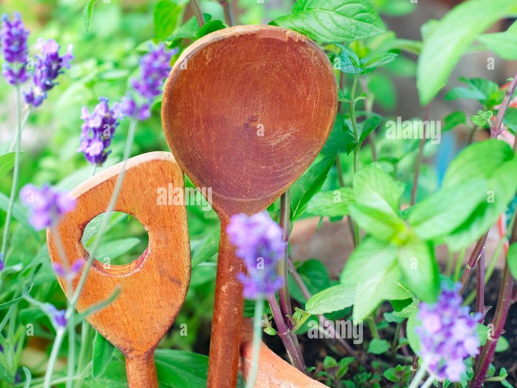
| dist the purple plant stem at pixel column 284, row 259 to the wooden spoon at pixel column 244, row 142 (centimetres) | 4.7 |
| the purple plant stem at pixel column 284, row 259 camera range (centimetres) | 29.2 |
